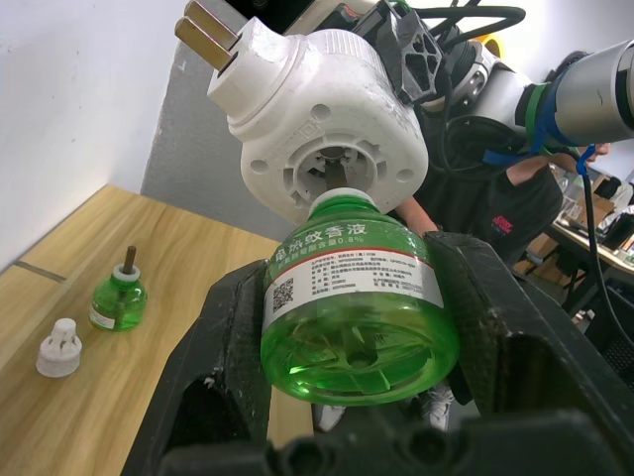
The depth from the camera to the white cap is 25.7 cm.
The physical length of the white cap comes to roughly 4.2 cm.
